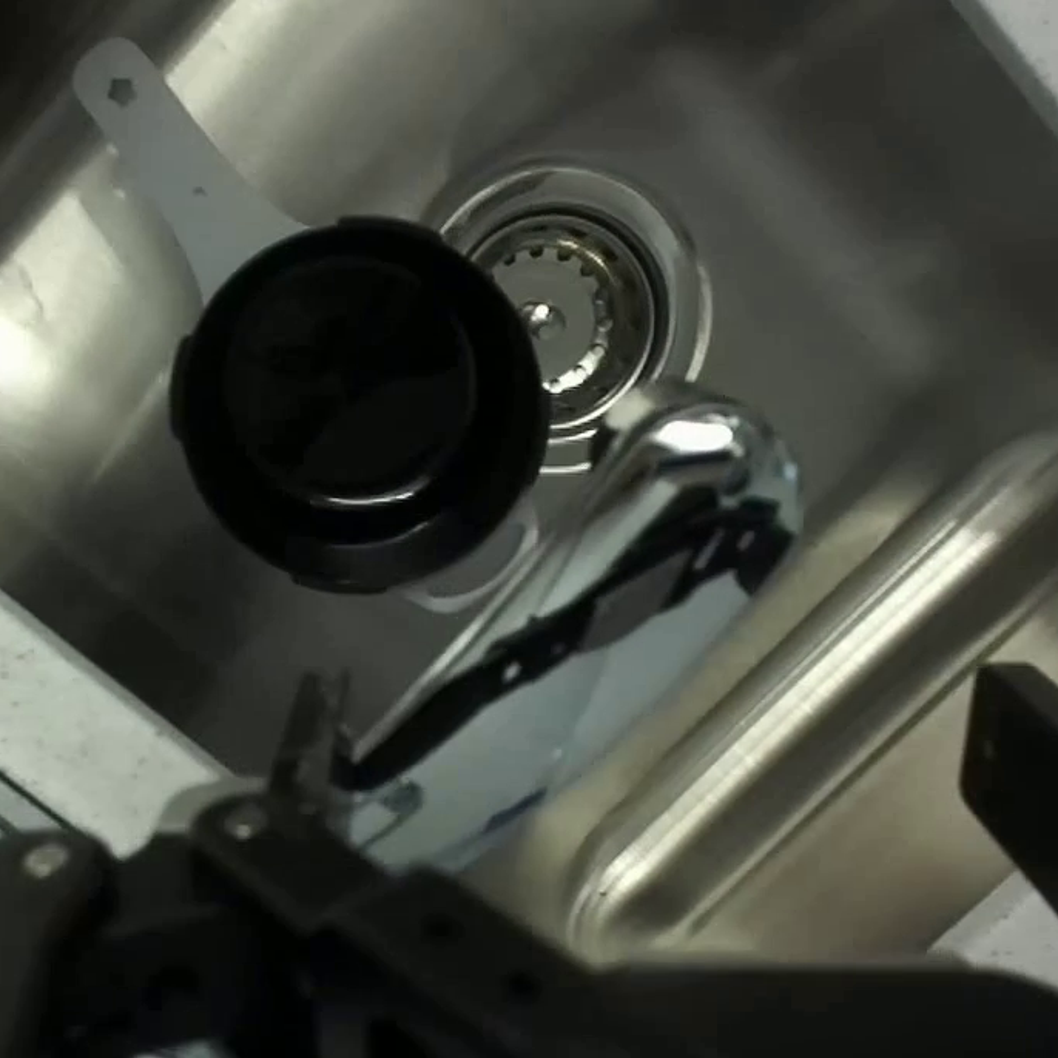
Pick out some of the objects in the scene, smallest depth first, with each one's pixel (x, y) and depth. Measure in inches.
1. white plastic spatula: [215, 216], 13.3 in
2. black round lid: [358, 404], 14.1 in
3. metal sink drain strainer: [611, 298], 17.3 in

